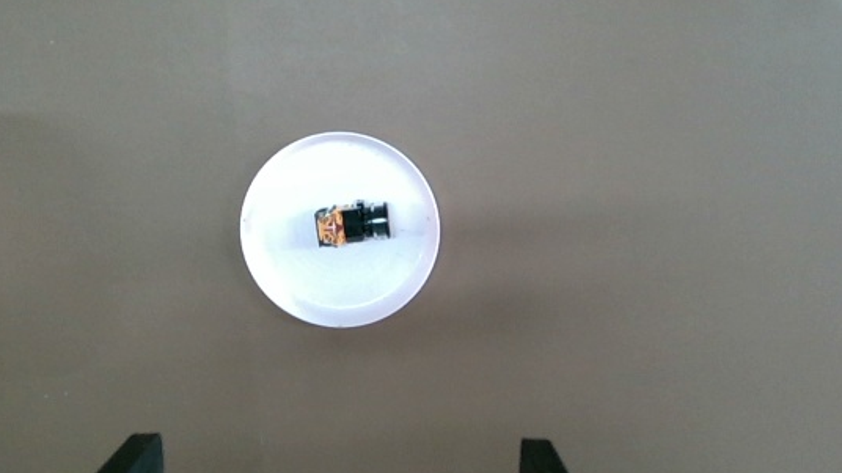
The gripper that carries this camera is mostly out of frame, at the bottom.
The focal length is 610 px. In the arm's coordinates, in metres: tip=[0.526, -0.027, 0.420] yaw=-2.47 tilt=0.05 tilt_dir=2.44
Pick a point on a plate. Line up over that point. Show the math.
Plate: at (357, 283)
Going straight down, the gripper lands at: (366, 228)
Offset right in the image ≈ -0.010 m
Offset up in the image ≈ -0.060 m
Image right, in the arm's axes = (cos(yaw), sin(yaw)) = (cos(-2.47), sin(-2.47)) = (-0.783, -0.622)
Image up, in the arm's axes = (-sin(yaw), cos(yaw)) = (0.622, -0.783)
Move = offset right × image right + offset up × image up = -0.010 × (-0.783, -0.622) + (-0.060) × (0.622, -0.783) = (-0.029, 0.053) m
Target = tip + move = (0.526, -0.027) + (-0.029, 0.053) = (0.497, 0.026) m
Distance to move = √((-0.029)² + 0.053²) = 0.060 m
Lined up to begin with (within 0.02 m)? 0.060 ≥ 0.02, so no
